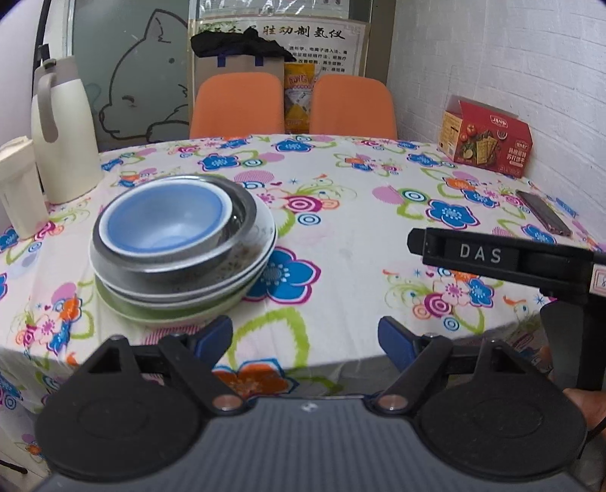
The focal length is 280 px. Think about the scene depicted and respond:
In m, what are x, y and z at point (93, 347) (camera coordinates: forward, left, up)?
(0.166, 0.176, -0.078)

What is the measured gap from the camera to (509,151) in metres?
0.550

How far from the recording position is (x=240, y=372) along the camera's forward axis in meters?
0.176

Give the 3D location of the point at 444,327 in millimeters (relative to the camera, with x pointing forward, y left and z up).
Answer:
(216, -112, -65)

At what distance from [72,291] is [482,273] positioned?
0.335 meters

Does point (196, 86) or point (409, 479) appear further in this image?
point (196, 86)

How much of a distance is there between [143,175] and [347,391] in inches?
18.63

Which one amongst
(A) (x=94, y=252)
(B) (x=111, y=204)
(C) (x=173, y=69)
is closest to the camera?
(A) (x=94, y=252)

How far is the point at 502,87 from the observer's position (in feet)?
1.967

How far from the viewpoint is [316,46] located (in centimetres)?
120.2

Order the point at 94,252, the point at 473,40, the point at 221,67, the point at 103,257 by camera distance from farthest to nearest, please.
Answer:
the point at 221,67 → the point at 473,40 → the point at 94,252 → the point at 103,257

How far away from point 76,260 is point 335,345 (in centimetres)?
29.9

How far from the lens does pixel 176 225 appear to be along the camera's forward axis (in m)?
0.245

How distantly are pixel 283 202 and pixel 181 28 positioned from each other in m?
1.458

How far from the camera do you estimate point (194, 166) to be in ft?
1.503

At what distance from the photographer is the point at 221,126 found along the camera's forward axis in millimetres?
947

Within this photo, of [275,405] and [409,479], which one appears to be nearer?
[409,479]

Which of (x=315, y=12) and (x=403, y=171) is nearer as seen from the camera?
(x=403, y=171)

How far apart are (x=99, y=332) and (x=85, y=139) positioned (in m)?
0.373

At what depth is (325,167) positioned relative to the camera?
18.88 inches

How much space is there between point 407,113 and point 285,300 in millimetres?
1303

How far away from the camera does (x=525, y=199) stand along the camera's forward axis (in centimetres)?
45.1

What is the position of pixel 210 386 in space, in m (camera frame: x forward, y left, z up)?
(0.065, 0.027, -0.035)
